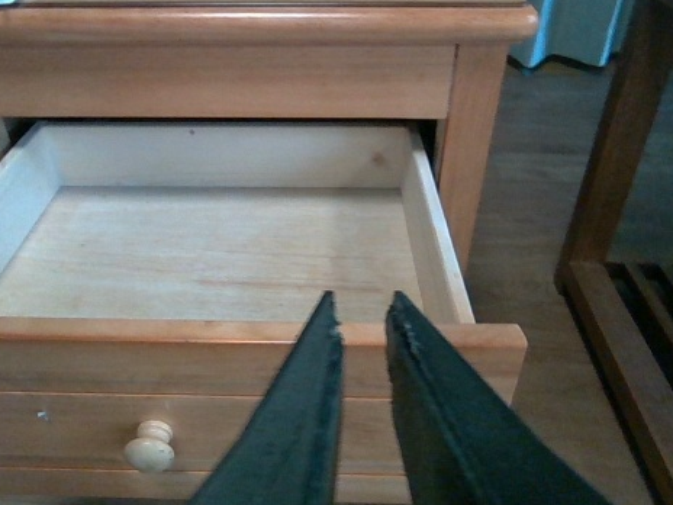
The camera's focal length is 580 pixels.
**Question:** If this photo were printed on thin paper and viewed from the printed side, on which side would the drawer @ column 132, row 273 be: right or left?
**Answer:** left

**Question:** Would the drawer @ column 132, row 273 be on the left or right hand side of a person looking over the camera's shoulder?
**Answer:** left

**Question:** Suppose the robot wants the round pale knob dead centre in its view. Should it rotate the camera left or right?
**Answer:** left

